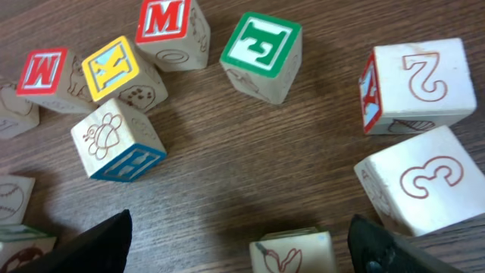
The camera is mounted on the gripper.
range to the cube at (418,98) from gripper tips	8 cm.
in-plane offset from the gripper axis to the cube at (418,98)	Right by 7 cm; up by 5 cm.
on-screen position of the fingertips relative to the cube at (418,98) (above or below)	Below.
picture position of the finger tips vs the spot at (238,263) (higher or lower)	Higher.
